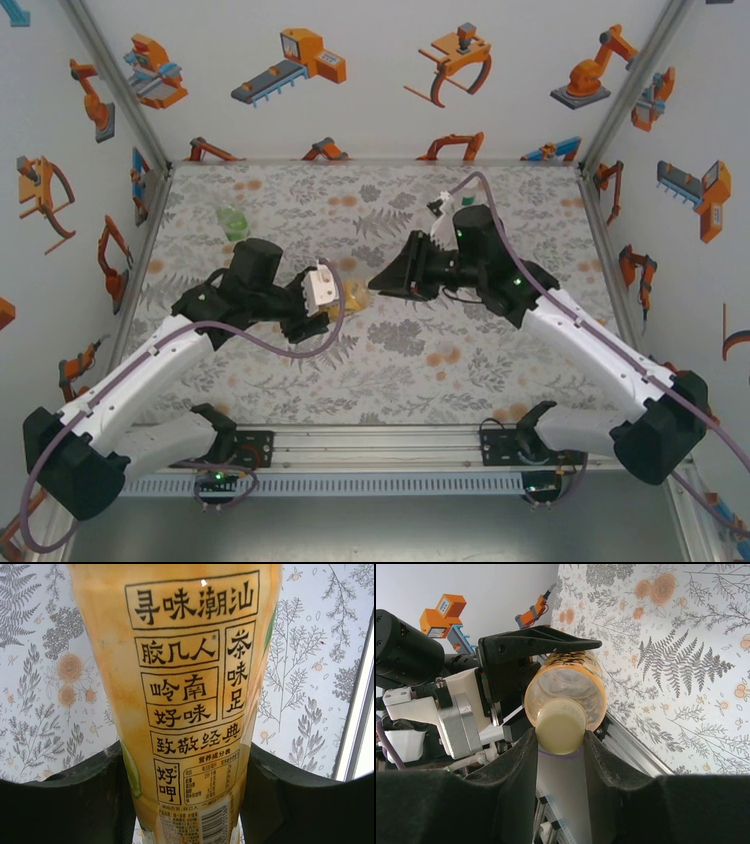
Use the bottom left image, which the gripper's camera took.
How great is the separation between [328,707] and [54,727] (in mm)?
377

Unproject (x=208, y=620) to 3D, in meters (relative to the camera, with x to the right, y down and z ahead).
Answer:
(0.005, -0.021, 0.059)

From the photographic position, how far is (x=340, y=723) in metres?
0.28

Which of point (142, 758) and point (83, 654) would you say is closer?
point (142, 758)

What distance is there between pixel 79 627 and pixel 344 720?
380mm

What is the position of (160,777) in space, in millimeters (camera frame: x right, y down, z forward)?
(-10, 26, 84)

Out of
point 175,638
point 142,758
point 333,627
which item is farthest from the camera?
point 333,627

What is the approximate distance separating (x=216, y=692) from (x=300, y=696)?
259 mm

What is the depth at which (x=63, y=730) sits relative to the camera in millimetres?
342

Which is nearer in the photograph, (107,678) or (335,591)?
(107,678)

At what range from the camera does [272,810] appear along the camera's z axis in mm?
76

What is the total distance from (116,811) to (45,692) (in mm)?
321

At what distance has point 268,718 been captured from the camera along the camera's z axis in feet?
0.97

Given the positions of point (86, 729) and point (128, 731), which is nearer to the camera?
point (128, 731)

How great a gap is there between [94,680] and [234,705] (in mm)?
303

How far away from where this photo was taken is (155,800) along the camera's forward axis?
0.295 ft

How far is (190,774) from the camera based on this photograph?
0.269 feet

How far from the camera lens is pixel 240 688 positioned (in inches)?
2.85

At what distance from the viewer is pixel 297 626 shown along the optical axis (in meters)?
0.29

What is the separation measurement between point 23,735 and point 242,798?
372 millimetres

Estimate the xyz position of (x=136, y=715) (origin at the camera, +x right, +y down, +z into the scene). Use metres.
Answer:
(-0.016, 0.004, 0.074)

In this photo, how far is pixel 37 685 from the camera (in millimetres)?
351

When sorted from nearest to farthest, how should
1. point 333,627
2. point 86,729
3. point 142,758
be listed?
point 142,758 < point 333,627 < point 86,729
